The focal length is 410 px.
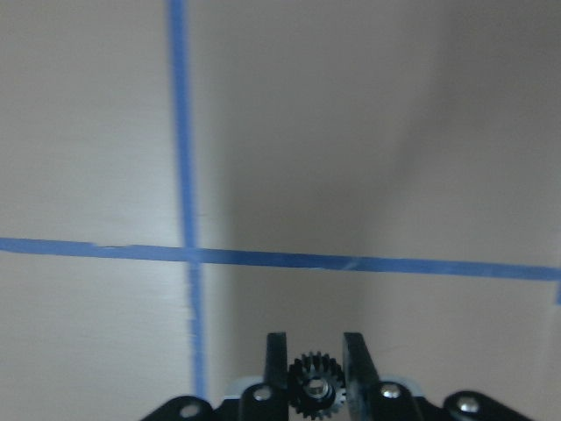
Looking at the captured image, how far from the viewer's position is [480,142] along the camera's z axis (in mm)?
243

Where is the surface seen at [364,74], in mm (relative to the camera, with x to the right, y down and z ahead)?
(47, -79, 235)

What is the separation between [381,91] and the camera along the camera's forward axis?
23.7 centimetres

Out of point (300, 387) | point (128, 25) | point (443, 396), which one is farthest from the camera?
point (443, 396)

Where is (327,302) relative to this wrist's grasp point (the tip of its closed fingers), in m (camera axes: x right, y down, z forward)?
(0.017, 0.003, 0.111)

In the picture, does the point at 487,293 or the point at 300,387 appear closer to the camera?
the point at 300,387

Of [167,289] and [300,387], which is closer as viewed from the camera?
[300,387]

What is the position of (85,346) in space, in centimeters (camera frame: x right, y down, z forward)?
(-13.9, 9.5, 28.5)

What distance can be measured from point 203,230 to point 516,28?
0.713 ft

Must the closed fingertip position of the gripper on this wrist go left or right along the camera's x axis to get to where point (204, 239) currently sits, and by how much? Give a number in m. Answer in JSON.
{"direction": "left", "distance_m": 0.063}

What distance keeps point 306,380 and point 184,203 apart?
16.1 cm

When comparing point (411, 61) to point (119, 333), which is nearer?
point (411, 61)

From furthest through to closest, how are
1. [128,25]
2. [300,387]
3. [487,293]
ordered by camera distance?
[487,293], [128,25], [300,387]

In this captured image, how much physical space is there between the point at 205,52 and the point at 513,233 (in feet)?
0.716

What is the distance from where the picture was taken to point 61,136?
9.78 inches

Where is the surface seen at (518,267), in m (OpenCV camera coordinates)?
(0.152, 0.035, 0.261)

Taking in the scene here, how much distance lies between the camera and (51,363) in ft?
0.950

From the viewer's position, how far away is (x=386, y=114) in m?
0.240

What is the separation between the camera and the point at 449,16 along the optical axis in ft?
0.741

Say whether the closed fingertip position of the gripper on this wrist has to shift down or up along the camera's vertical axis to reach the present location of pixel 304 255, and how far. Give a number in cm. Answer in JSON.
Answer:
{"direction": "up", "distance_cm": 2.9}

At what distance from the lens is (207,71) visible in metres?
0.237

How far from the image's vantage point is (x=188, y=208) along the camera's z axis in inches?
10.14

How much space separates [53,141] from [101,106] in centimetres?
3.8

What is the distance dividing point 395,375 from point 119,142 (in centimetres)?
24.1

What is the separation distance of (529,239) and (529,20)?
129 mm

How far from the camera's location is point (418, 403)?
0.349ft

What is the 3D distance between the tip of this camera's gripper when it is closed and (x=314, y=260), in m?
0.107
